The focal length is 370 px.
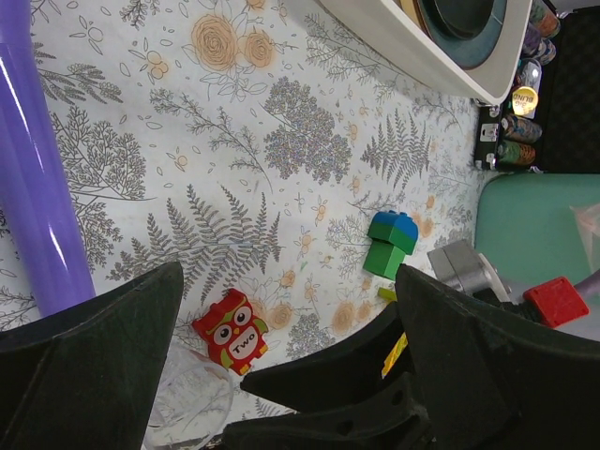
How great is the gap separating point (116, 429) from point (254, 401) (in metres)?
0.30

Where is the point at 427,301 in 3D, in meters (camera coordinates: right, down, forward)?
(0.042, 0.023, 0.115)

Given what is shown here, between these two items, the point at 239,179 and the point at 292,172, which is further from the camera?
the point at 292,172

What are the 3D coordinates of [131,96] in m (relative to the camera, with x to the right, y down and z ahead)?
(-0.108, -0.088, 0.244)

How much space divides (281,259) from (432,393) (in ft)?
0.85

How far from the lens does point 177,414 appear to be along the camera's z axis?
1.027 feet

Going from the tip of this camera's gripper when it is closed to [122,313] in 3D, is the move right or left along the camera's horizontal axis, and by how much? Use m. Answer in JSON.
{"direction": "left", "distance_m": 0.044}

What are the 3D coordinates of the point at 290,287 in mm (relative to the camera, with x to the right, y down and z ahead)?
(-3, 60, 377)

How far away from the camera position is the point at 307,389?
0.25m

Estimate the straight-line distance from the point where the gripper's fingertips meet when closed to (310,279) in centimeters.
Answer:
25.1

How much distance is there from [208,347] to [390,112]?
33.1 cm

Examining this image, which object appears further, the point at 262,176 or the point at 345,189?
the point at 345,189

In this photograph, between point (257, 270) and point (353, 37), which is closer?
point (257, 270)

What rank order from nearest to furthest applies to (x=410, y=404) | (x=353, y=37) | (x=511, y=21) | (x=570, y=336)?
(x=570, y=336)
(x=410, y=404)
(x=353, y=37)
(x=511, y=21)

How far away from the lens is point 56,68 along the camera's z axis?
0.21m

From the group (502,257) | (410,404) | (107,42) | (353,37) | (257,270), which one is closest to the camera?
(410,404)

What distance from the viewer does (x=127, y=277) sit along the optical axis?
264 millimetres

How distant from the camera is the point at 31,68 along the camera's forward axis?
18.2 centimetres

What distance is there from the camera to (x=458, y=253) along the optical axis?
0.19 m

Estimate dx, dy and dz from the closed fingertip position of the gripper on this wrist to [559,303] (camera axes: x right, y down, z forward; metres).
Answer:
(0.112, 0.013, 0.001)

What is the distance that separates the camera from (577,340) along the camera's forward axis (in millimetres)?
75

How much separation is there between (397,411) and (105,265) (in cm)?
20.5

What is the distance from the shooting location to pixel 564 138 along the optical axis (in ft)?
2.32

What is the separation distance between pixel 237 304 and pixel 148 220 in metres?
0.10

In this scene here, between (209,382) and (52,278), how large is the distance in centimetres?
17.7

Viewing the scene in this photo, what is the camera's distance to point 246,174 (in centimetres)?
31.7

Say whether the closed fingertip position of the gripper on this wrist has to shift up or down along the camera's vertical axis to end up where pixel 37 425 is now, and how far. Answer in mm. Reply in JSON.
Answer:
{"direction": "down", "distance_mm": 19}
